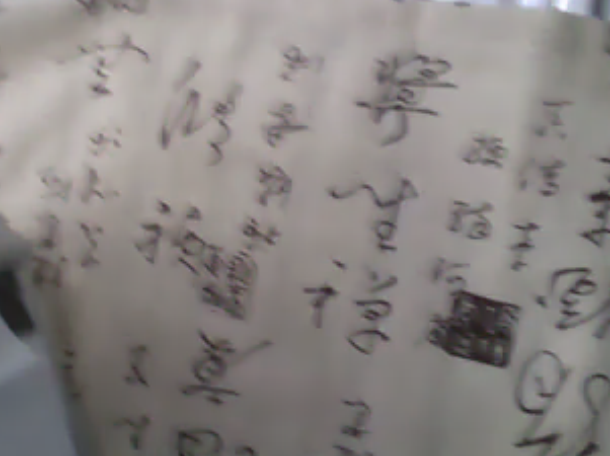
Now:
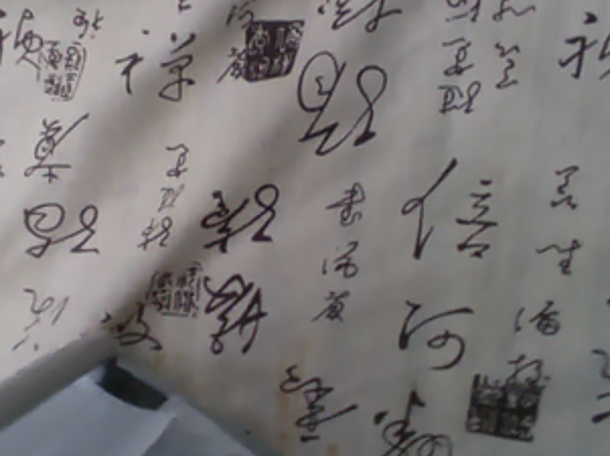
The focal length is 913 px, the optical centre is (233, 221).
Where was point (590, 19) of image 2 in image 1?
[156, 204]
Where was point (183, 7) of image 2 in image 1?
out of view
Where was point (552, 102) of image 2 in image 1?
[120, 278]
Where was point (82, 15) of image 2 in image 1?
out of view
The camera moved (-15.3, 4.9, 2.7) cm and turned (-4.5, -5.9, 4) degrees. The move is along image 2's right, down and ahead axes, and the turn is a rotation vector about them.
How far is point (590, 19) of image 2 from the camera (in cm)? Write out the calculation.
Same point in image 1: (156, 204)
Lens distortion: small
With the camera's turn undone = (156, 204) rotated by (4.5, 5.9, -4) degrees = (247, 134)
Disparity in x = 247 - 590 = -343 px
Pixels from centre = 247 - 233 = 14 px
Depth = (focal length · move right - pixels from centre · move ahead) / disparity = (913 · (-15.3) - 14 · 2.7) / (-343) = (-13968.9 - 37.8) / (-343) = -14006.7 / (-343) = 40.8 cm
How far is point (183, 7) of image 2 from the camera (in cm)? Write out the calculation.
Same point in image 1: out of view, so can't triangulate
Estimated depth ≈ 43.8 cm
